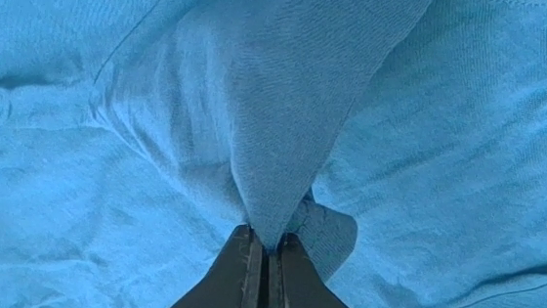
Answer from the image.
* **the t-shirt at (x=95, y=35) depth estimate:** 11.2 in
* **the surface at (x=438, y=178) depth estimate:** 10.7 in
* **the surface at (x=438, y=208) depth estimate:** 11.0 in
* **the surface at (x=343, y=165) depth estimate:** 11.1 in
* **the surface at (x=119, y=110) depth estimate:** 11.5 in
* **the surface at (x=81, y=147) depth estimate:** 12.8 in
